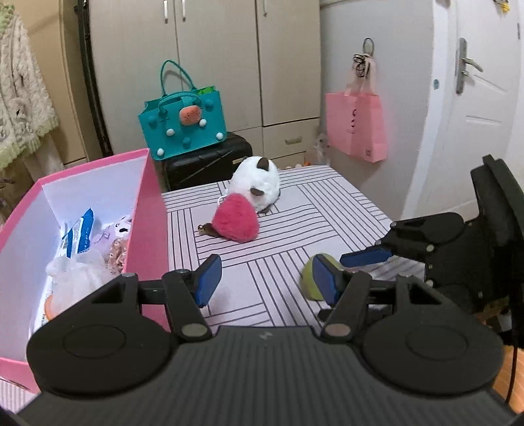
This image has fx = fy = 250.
<question>Flicking between left and right images of a stereo camera here, which would appear to jump less: the white plush toy or the pink tote?</question>
<answer>The pink tote</answer>
<question>Cropping slivers off the image's lower edge, which object is lost sooner, the white plush toy or the pink tote?</question>
<answer>The white plush toy</answer>
<question>If the white plush toy is tapped gently on its right side as the camera sees it, so it shifts a bit, are the pink tote and the white plush toy closer together or further apart afterwards?</question>
<answer>Further apart</answer>
<question>Copying the photo's arrangement of the pink tote and the teal handbag onto a shelf, which side would the teal handbag occupy, left or right?</question>
<answer>Left</answer>
<question>Suppose the robot's fingers can barely span the white plush toy. Would they span the teal handbag?</question>
<answer>No</answer>
<question>With depth measured from the camera, does `depth(the white plush toy) < depth(the teal handbag)` hold?</question>
<answer>Yes</answer>
